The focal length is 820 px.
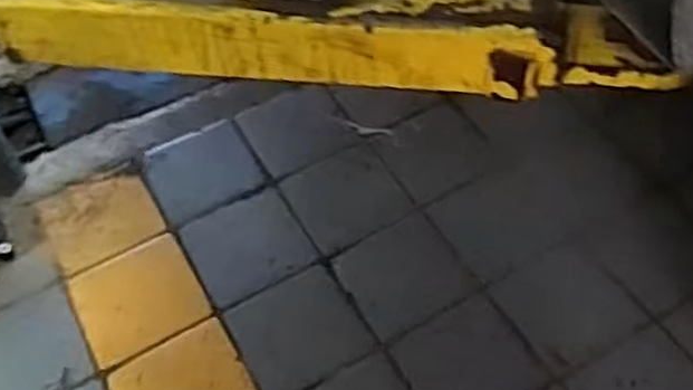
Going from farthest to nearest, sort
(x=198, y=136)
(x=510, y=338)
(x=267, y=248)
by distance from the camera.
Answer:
1. (x=198, y=136)
2. (x=267, y=248)
3. (x=510, y=338)

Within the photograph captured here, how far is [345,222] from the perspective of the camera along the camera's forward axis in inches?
46.64

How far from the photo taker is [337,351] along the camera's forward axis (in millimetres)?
1055

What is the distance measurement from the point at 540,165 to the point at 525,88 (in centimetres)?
47.8

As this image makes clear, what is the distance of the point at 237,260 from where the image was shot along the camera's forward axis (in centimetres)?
115.4

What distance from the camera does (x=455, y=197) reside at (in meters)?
1.182

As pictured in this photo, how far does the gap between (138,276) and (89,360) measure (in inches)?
4.93

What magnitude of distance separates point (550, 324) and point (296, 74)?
20.49 inches

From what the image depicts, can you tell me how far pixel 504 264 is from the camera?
3.643 feet

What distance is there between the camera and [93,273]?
3.811 ft

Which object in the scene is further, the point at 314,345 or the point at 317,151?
the point at 317,151

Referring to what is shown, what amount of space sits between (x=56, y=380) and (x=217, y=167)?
1.200 ft

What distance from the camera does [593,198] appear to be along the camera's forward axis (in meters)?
1.122

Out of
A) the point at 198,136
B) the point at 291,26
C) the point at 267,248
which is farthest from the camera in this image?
the point at 198,136

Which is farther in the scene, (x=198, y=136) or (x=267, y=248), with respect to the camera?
(x=198, y=136)

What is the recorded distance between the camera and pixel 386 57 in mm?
694

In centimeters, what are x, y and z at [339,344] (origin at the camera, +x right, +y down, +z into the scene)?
(-0.7, 19.0, 105.9)

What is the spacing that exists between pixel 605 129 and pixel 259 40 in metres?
0.614

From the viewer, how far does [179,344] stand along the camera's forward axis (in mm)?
1079

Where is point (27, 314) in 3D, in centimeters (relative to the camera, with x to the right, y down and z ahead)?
(-41.7, 15.6, 113.1)

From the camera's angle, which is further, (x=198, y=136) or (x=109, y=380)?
(x=198, y=136)

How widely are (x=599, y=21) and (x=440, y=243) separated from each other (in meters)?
0.498

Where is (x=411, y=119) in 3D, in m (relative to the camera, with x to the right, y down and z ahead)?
(0.100, -0.117, 1.267)
